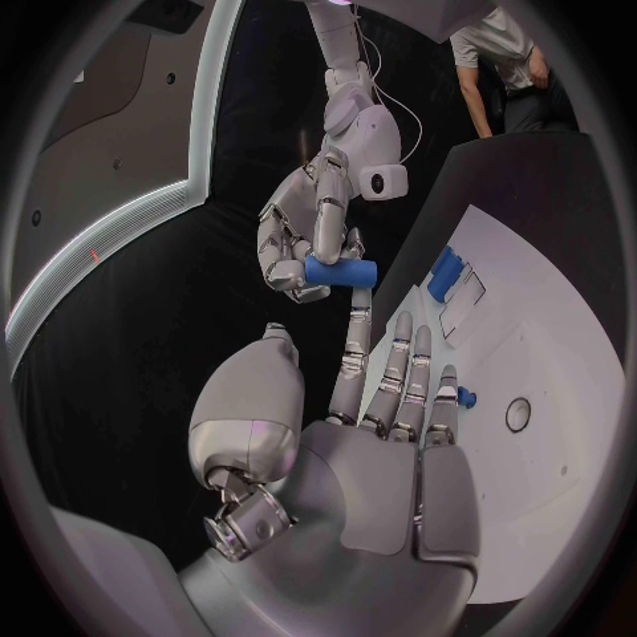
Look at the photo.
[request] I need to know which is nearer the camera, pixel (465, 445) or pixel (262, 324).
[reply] pixel (465, 445)
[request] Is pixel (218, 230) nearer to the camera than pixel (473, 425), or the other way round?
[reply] pixel (473, 425)
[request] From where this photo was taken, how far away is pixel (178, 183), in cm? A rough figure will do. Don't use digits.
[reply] one hundred eight centimetres
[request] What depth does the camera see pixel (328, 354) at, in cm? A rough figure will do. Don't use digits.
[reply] ninety-five centimetres
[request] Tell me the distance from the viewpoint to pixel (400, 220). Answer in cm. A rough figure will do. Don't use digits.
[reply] ninety-seven centimetres
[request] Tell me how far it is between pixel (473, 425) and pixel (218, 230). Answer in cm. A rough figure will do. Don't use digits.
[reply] one hundred sixty-two centimetres
